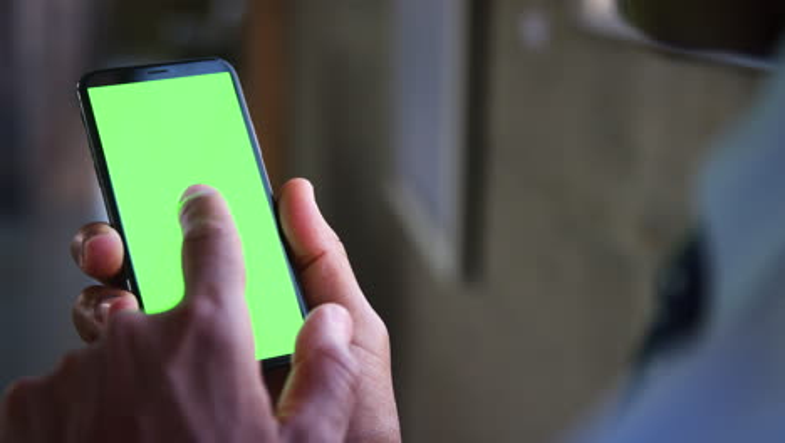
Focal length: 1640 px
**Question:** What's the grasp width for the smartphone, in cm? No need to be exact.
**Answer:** 7

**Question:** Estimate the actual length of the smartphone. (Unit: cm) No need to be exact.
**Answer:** 14

